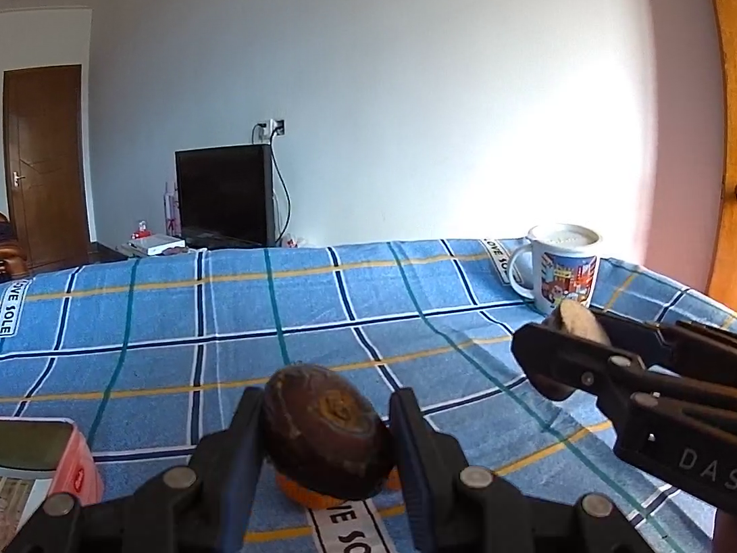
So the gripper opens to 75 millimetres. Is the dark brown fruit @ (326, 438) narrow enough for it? yes
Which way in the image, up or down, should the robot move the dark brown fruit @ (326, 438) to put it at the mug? up
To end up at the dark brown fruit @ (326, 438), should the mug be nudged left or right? left
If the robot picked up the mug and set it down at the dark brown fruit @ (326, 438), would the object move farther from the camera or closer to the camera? closer
